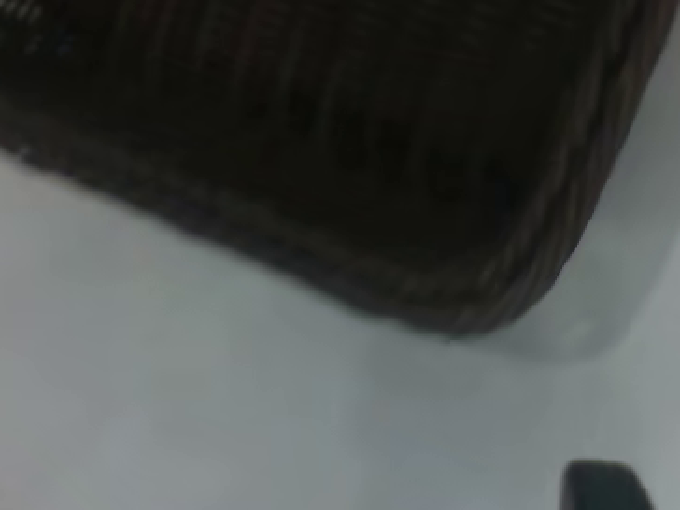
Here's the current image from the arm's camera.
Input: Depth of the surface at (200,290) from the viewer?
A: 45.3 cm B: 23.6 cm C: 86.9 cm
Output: A
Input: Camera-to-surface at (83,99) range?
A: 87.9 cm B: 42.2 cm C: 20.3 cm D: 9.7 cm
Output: B
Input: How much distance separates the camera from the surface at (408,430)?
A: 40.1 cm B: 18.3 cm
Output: A
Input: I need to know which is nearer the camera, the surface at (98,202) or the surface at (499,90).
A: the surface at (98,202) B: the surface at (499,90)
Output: B
